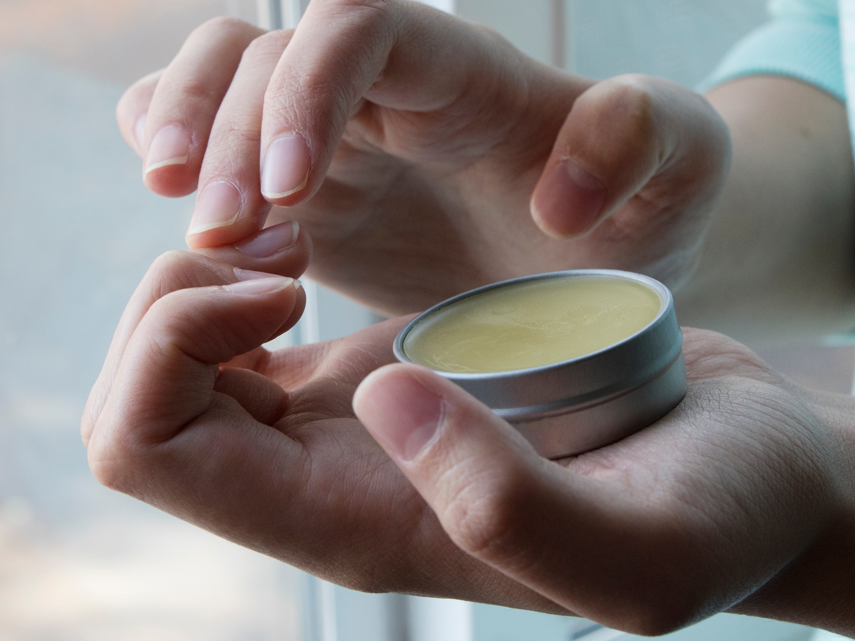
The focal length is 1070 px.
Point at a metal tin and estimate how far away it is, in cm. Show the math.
Location: (583, 381)
Edges: (401, 361), (685, 373)
Apparent span = √((685 − 401)² + (373 − 361)²) = 284 px
True span ≈ 6.2 cm
Distance from the camera = focal length × true span ÷ apparent span = 1070 × 6.2 ÷ 284 = 23.4 cm
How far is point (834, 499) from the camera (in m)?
0.240
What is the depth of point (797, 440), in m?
0.234
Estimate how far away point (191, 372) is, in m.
0.231
